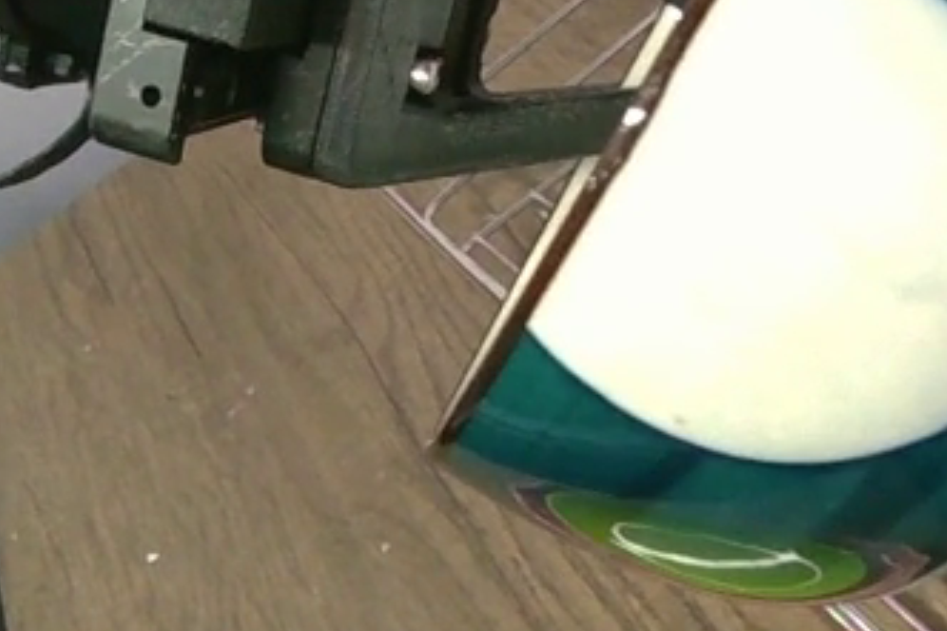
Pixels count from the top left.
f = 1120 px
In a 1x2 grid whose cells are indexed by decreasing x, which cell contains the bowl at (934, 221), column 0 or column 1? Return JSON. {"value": "column 0"}
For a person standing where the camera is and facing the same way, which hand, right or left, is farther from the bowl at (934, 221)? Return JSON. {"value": "left"}
